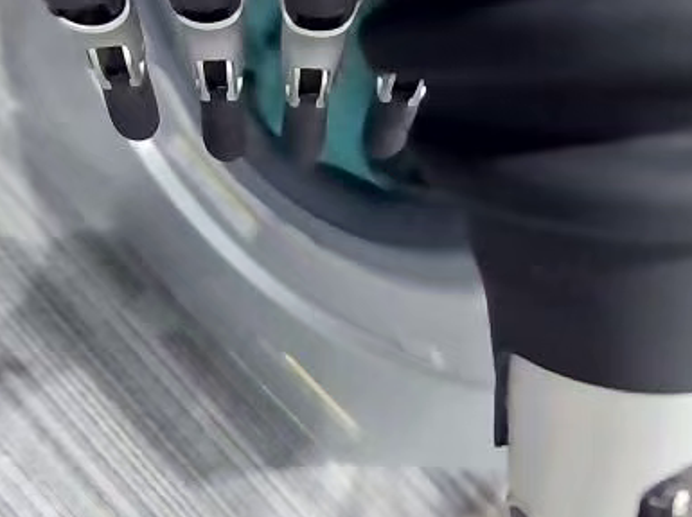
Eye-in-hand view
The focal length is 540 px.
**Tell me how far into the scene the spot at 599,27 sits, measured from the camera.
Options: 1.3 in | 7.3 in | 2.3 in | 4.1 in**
2.3 in

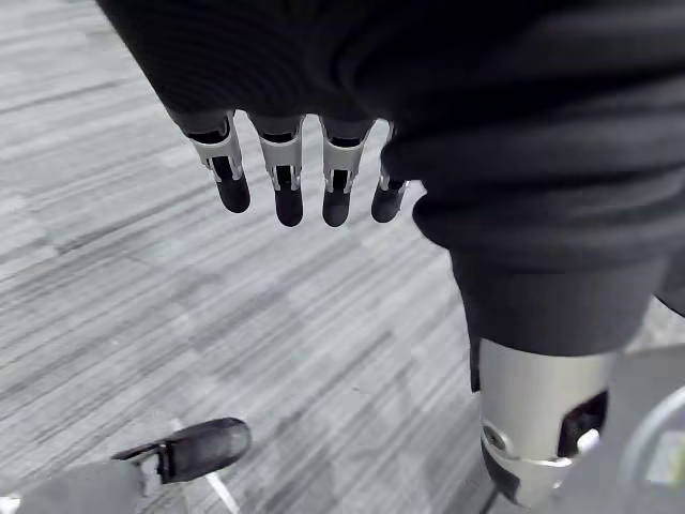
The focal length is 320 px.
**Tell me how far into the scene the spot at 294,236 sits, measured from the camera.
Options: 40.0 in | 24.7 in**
24.7 in

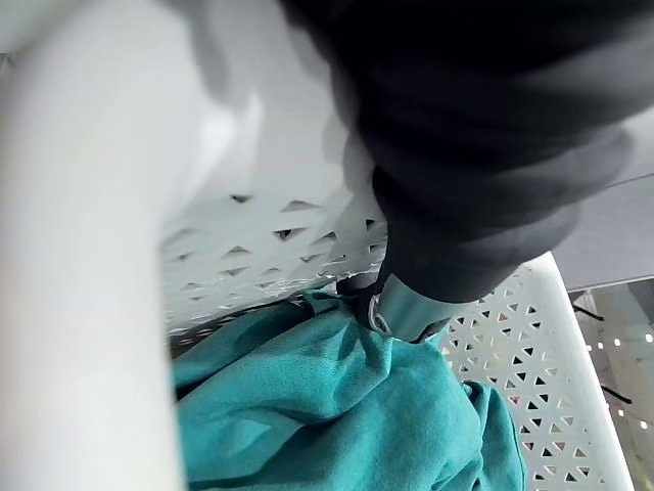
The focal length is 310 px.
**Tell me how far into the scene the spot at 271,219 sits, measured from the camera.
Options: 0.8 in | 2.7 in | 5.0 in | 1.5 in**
2.7 in

